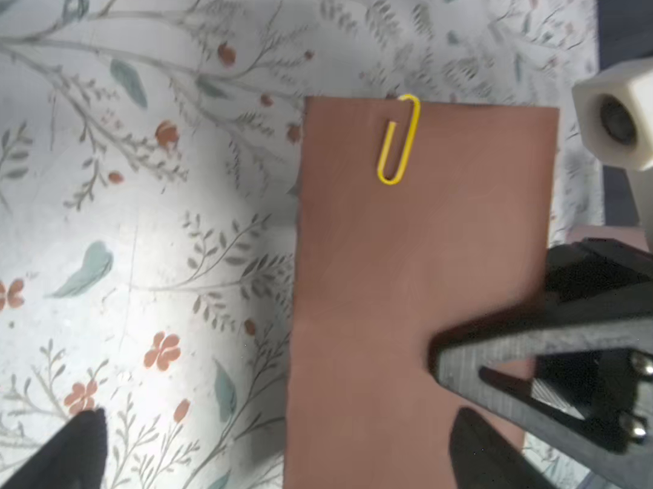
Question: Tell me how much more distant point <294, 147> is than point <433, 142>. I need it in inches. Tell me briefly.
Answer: The gap is 3 in.

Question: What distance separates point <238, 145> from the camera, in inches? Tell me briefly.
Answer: About 8 in from the camera.

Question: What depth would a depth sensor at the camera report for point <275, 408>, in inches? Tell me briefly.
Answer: Estimated at 9 in.

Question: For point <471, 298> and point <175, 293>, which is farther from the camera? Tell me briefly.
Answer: Point <175, 293> sits farther back.

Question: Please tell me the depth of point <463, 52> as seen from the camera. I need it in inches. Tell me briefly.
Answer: Estimated at 14 in.

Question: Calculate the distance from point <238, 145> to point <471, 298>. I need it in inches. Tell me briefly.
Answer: About 5 in apart.

